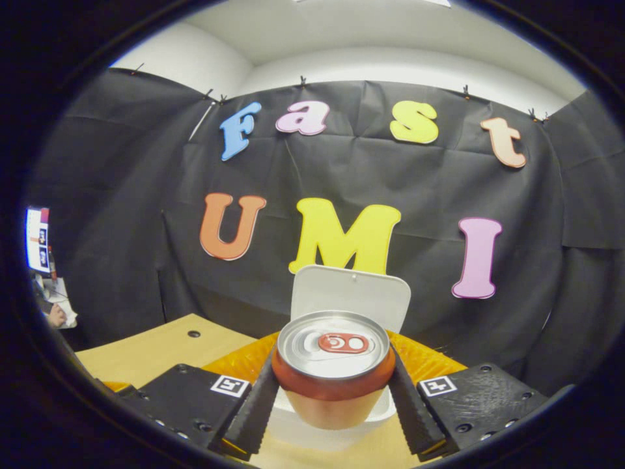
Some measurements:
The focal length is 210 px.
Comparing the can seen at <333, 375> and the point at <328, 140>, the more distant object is the point at <328, 140>.
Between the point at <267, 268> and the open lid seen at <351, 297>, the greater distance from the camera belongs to the point at <267, 268>.
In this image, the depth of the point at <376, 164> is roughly 0.661 m.
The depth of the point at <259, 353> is 0.100 m.
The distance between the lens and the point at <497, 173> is 0.479 m.
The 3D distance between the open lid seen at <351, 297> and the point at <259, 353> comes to 0.230 m.
